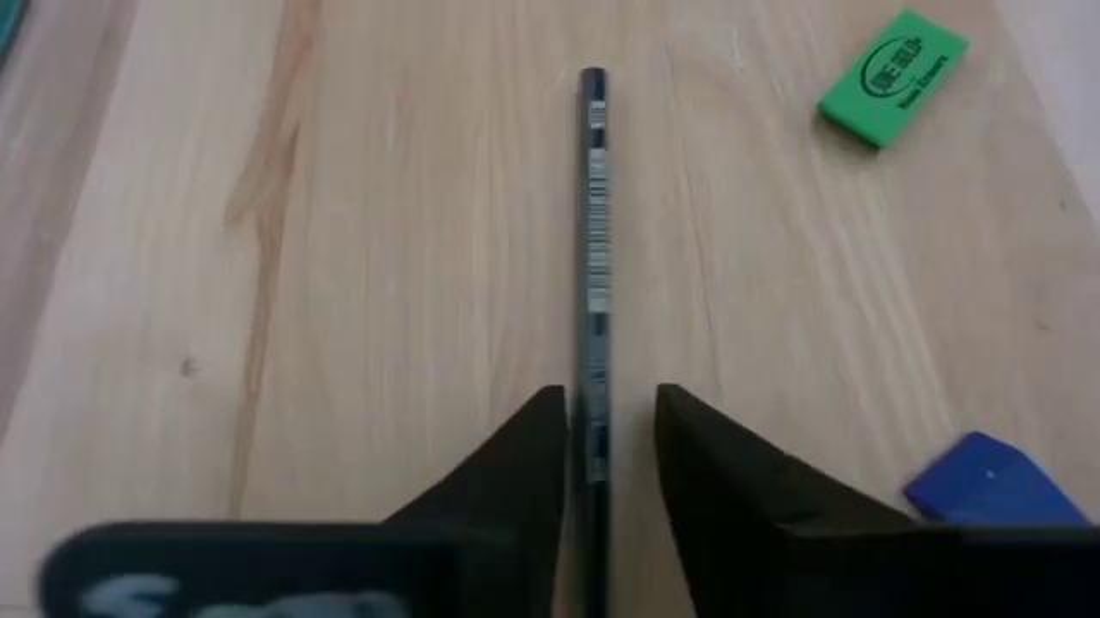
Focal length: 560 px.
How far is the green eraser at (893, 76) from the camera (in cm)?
12.4
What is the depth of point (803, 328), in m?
0.105
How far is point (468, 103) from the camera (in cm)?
11.7
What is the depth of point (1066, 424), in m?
0.102
